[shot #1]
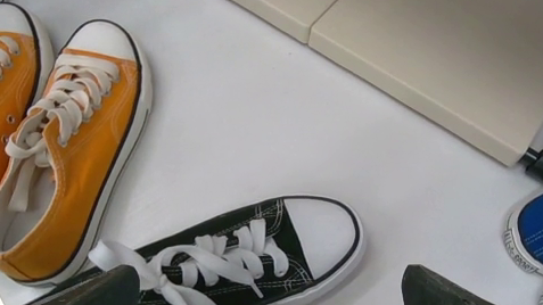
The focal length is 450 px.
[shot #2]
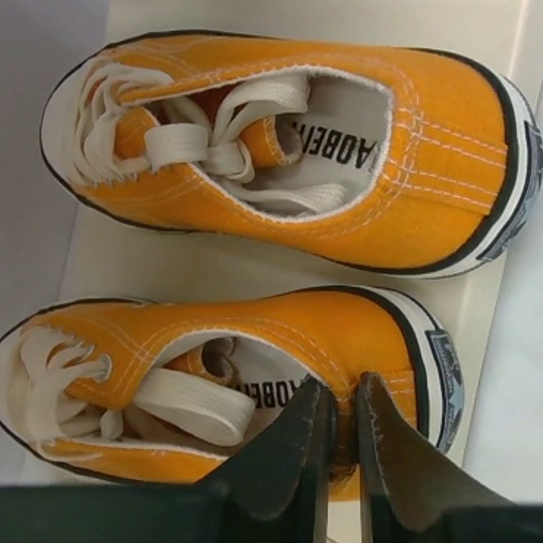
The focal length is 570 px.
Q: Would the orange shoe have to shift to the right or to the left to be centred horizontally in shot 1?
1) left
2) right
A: 2
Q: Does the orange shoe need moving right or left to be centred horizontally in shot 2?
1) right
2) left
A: 2
